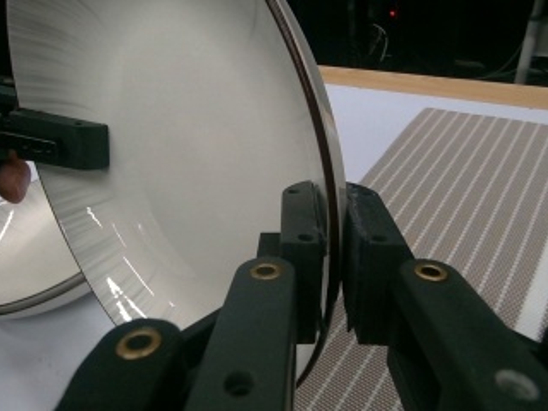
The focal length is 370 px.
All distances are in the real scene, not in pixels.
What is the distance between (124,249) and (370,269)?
151 mm

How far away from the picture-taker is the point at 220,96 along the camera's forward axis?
14.3 centimetres

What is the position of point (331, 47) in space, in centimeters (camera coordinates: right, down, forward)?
(26.4, -72.4, 168.3)

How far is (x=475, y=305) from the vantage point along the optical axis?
0.058m

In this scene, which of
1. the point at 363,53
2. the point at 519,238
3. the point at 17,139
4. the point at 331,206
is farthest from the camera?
the point at 363,53

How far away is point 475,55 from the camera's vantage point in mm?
1551

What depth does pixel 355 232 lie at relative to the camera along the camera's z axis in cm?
8.0

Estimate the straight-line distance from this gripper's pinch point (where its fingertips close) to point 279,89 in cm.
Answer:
4.4

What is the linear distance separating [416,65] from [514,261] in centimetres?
175.4

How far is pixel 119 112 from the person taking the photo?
7.23 inches

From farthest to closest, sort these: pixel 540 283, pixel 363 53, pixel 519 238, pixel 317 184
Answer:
pixel 363 53, pixel 519 238, pixel 540 283, pixel 317 184

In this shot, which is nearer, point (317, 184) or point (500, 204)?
point (317, 184)

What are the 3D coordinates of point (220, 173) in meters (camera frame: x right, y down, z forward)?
(-0.023, -0.013, 0.160)

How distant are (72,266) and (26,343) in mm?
69

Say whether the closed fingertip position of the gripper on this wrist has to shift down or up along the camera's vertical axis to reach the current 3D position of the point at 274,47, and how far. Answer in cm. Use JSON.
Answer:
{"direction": "up", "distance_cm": 5.2}

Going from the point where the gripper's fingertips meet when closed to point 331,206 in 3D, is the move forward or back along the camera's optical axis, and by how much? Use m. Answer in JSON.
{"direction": "back", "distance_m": 0.026}

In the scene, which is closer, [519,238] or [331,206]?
[331,206]

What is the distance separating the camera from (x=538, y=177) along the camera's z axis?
11.31 inches

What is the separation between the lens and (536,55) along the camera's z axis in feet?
4.496

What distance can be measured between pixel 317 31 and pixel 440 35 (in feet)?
1.767

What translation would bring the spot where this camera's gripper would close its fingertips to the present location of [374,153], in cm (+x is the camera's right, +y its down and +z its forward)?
(8.4, -5.8, 25.3)

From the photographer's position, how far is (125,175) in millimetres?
192

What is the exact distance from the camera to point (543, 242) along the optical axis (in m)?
0.241

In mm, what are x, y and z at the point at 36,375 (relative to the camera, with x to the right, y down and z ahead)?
(-157, 113, 256)

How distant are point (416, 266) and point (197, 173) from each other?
0.118 m

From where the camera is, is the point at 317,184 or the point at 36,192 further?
the point at 36,192
